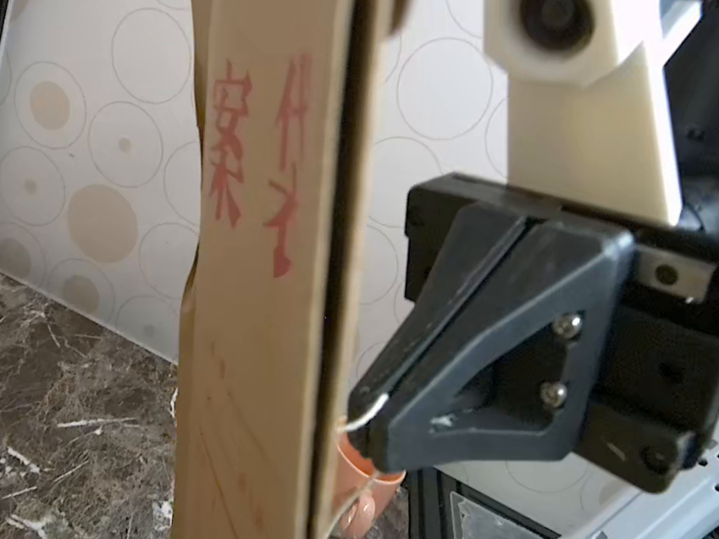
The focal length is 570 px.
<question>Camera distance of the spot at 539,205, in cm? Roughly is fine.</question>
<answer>It's about 19 centimetres away.</answer>
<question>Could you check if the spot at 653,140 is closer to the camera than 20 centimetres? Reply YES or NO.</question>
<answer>YES</answer>
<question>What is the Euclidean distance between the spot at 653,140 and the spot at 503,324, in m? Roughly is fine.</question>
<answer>~0.06 metres</answer>
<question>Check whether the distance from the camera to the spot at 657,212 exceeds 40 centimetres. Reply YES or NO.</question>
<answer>NO</answer>
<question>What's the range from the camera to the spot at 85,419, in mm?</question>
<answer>About 576 millimetres.</answer>
